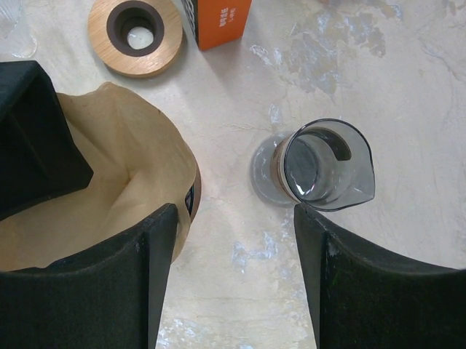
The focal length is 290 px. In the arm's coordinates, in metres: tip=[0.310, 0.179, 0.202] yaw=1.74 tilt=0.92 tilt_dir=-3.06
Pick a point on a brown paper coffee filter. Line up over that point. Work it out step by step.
Brown paper coffee filter: pixel (83, 218)
Going straight down, the gripper lands at: (219, 194)
Error right in the picture ≈ -0.085 m
Error up in the picture ≈ -0.007 m
Picture right, in the arm's axes = (cos(yaw), sin(yaw)) = (cos(1.74), sin(1.74)) = (-0.168, 0.986)
Picture up, in the arm's axes = (-sin(yaw), cos(yaw)) = (-0.986, -0.168)
Move = error right × picture right + error up × picture up = -0.085 × (-0.168, 0.986) + (-0.007) × (-0.986, -0.168) = (0.021, -0.083) m
Goal = tip + move = (0.310, 0.179) + (0.021, -0.083) = (0.331, 0.096) m
Distance to move = √(0.021² + (-0.083)²) = 0.086 m
Lined up already (within 0.02 m)? 0.086 ≥ 0.02, so no
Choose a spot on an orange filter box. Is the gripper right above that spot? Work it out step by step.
Orange filter box: pixel (217, 21)
Going straight down, the gripper lands at: (219, 194)
Error right in the picture ≈ -0.003 m
Error up in the picture ≈ 0.173 m
Picture right, in the arm's axes = (cos(yaw), sin(yaw)) = (cos(1.74), sin(1.74)) = (-0.168, 0.986)
Picture up, in the arm's axes = (-sin(yaw), cos(yaw)) = (-0.986, -0.168)
Move = error right × picture right + error up × picture up = -0.003 × (-0.168, 0.986) + 0.173 × (-0.986, -0.168) = (-0.170, -0.032) m
Goal = tip + move = (0.310, 0.179) + (-0.170, -0.032) = (0.140, 0.147) m
Distance to move = √((-0.170)² + (-0.032)²) = 0.173 m
Lined up (within 0.02 m)? 0.173 ≥ 0.02, so no
